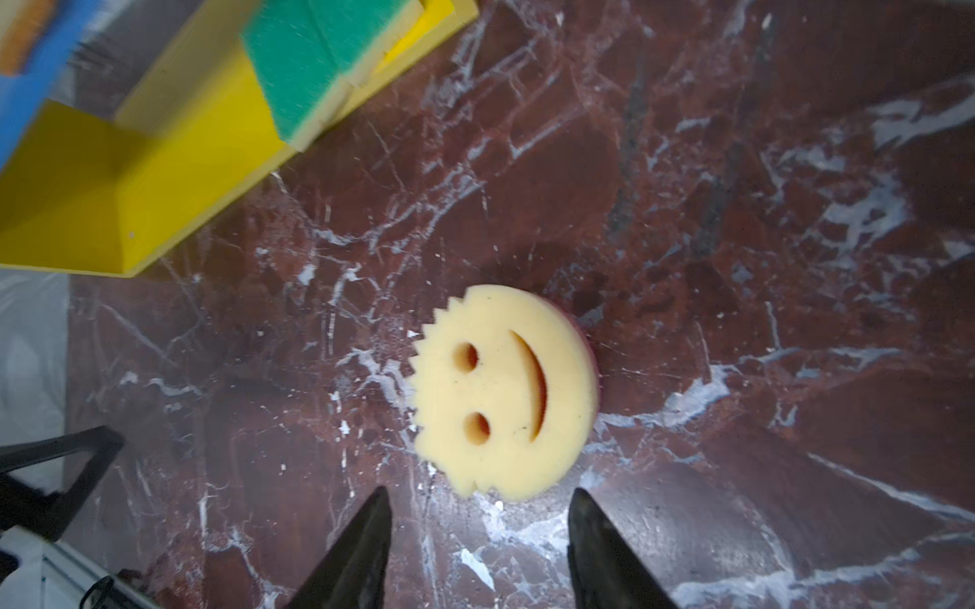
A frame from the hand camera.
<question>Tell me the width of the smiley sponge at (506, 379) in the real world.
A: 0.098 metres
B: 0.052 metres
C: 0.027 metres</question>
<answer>A</answer>
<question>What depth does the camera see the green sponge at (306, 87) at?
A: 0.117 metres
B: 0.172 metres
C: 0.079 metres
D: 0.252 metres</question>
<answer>D</answer>
